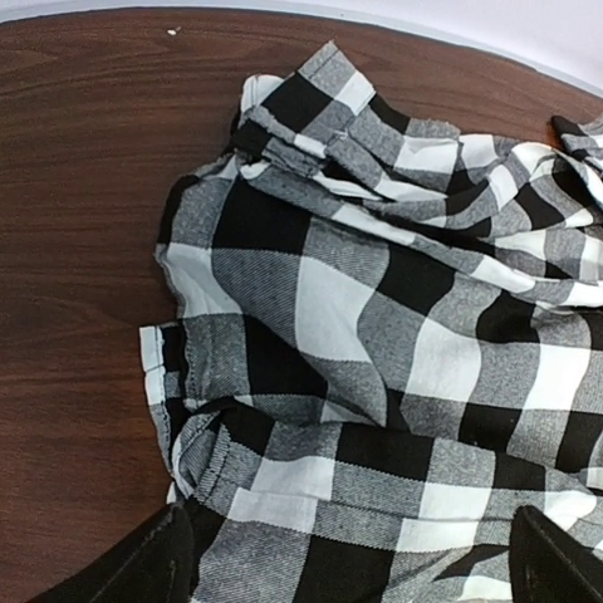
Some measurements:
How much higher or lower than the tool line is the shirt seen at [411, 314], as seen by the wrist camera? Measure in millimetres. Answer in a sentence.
Jog 4 mm up.

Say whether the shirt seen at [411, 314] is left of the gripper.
Nope

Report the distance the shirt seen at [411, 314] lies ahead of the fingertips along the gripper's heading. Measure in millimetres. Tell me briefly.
Close to 121 mm.

